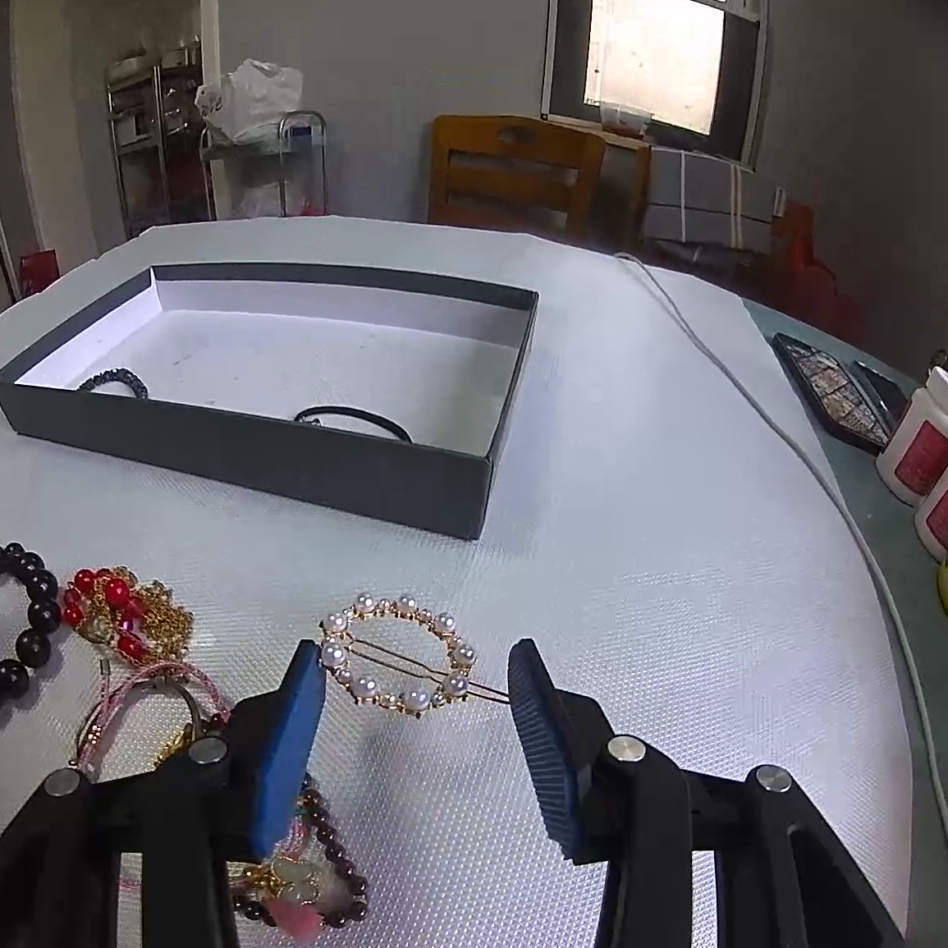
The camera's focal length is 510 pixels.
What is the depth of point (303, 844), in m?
0.118
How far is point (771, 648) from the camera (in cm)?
16.0
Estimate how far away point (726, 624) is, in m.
0.169
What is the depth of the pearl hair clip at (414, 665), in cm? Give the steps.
True size ≈ 3.1 cm
Opposite edges: (411, 715), (418, 602)
Size in pixels = √((418 - 411)² + (715 - 602)²) = 113 px
Depth = focal length × true size / size in pixels = 510 × 3.1 / 113 = 14.0 cm
